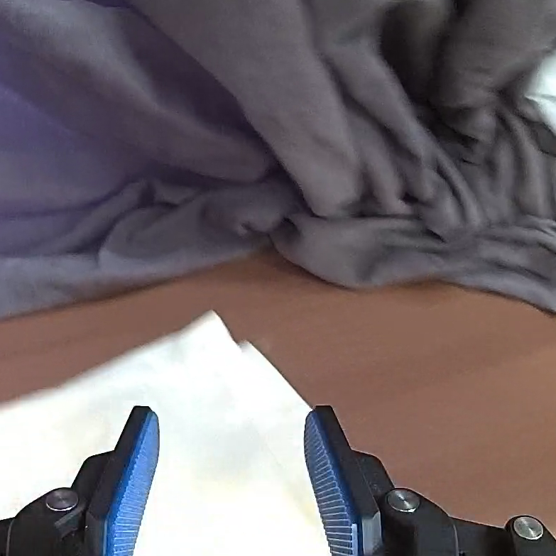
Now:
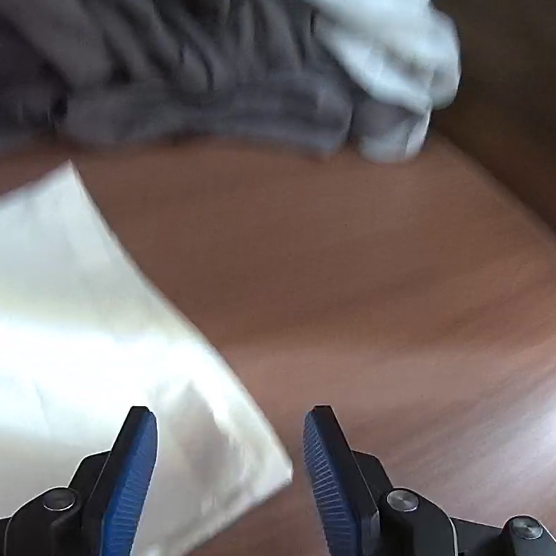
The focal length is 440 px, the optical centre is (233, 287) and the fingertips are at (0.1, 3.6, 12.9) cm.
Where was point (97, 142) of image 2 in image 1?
[337, 279]
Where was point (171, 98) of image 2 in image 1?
[420, 238]
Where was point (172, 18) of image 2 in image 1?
[435, 153]
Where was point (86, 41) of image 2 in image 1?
[344, 169]
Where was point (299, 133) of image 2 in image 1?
[537, 289]
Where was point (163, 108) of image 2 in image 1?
[411, 248]
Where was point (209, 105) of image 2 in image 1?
[458, 252]
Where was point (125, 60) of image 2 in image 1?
[379, 189]
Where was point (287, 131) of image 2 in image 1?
[527, 286]
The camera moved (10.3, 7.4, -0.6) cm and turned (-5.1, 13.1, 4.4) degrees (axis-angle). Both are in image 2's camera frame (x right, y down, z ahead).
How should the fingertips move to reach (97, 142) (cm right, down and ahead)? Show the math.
Match in image 1: (337, 279)
Lens distortion: too large to triangulate
Depth ≈ 30.8 cm
Right of the camera ≈ -10.2 cm
Down from the camera ≈ -11.0 cm
From the fingertips = (right, down, depth) − fingertips = (-10.2, -11.0, 30.8) − (0.1, 3.6, 12.9) = (-10.3, -14.6, 17.9) cm
Between the fingers? no
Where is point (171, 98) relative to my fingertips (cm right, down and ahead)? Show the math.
Match in image 1: (420, 238)
Lens distortion: too large to triangulate
Depth ≈ 30.7 cm
Right of the camera ≈ -4.6 cm
Down from the camera ≈ -14.2 cm
From the fingertips = (right, down, depth) − fingertips = (-4.6, -14.2, 30.7) − (0.1, 3.6, 12.9) = (-4.7, -17.8, 17.8) cm
Between the fingers? no
